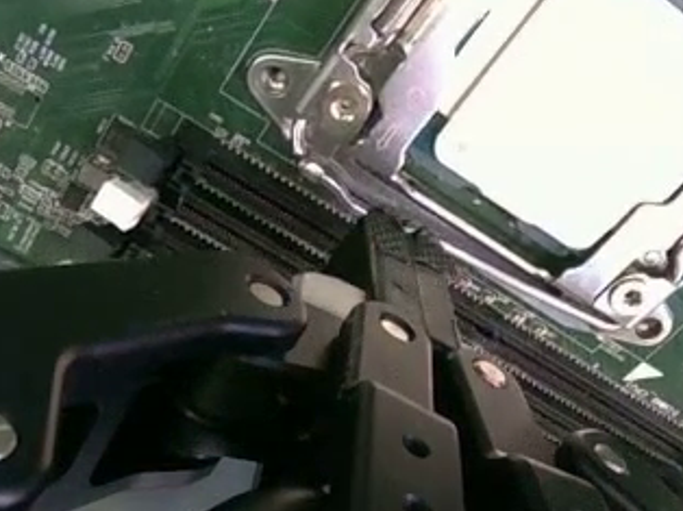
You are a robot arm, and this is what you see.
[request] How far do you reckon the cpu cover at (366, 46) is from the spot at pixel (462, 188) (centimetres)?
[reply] About 3.3 centimetres.
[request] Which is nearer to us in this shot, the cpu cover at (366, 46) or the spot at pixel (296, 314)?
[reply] the spot at pixel (296, 314)
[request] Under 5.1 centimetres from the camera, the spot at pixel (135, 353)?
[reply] No.
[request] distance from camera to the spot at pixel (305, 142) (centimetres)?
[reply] Depth: 15.9 centimetres.
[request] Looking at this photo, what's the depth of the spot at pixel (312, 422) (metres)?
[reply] The spot at pixel (312, 422) sits about 0.110 metres away.
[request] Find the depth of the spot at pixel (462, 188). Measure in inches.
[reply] Close to 6.5 inches.
